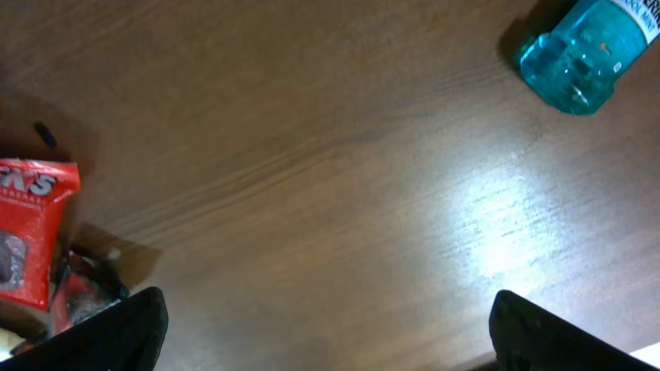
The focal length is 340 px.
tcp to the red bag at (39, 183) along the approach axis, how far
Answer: 18.8cm
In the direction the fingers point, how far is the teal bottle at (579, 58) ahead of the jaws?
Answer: 21.9cm
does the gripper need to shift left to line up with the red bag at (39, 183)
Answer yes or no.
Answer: yes
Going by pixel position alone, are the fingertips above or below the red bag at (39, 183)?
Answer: below
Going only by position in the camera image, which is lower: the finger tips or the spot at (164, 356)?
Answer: the spot at (164, 356)
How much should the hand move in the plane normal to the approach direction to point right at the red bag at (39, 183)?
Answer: 25.1cm left, 4.8cm down
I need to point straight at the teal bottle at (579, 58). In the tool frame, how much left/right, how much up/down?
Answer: 20.4cm right, 5.3cm up
